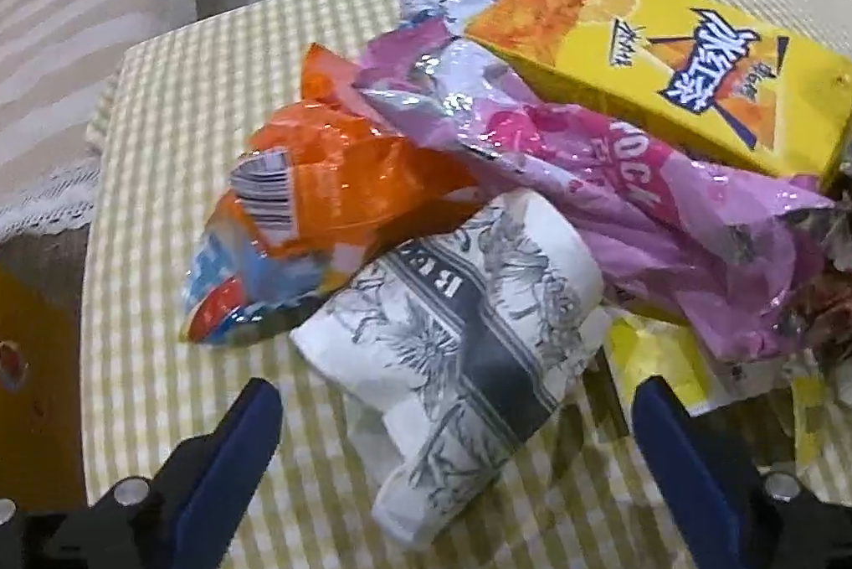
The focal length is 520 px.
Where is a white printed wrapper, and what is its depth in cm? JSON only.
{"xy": [463, 358], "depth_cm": 12.1}
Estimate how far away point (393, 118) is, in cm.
13.4
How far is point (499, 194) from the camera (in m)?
0.144
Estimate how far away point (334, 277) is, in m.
0.150
